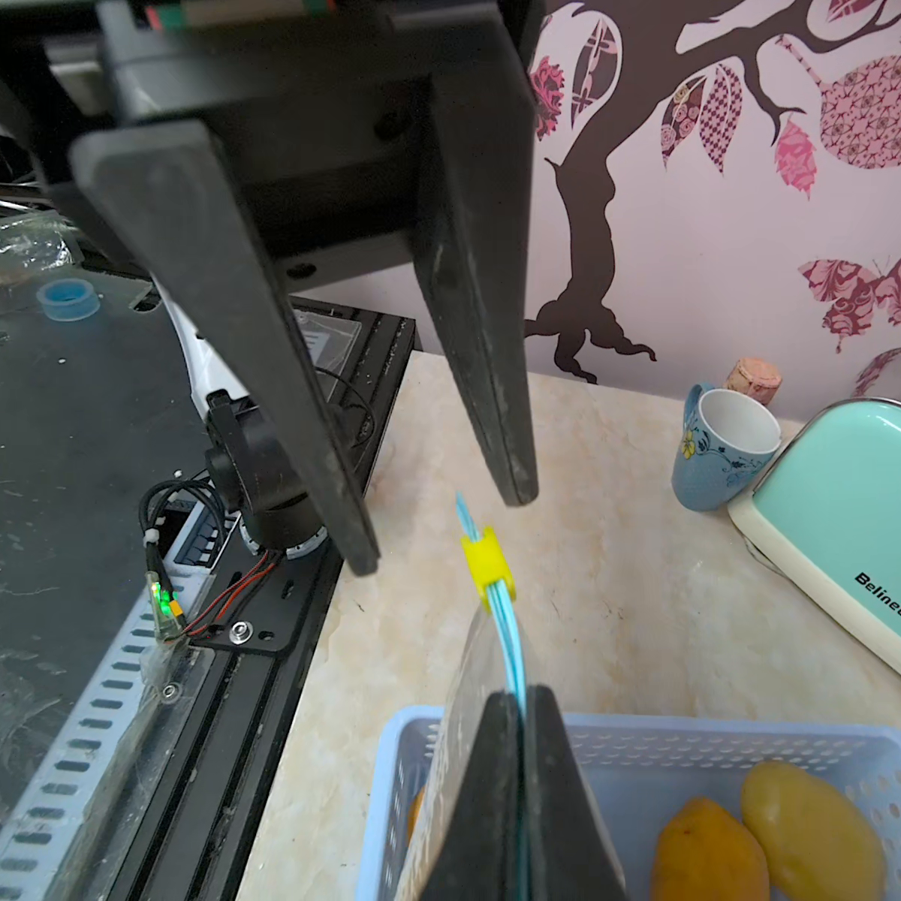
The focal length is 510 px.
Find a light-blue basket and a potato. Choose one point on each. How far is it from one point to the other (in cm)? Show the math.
Light-blue basket: at (653, 761), depth ~ 34.1 cm
Potato: at (818, 839), depth ~ 30.6 cm
Difference across the image ~ 9.4 cm
Depth difference = 34.1 - 30.6 = 3.5 cm
Total distance = sqrt(difference across the image**2 + depth difference**2) = sqrt(9.4**2 + 3.5**2) = 10.0 cm
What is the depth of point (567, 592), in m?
0.445
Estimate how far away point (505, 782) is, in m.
0.072
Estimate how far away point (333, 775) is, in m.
0.329
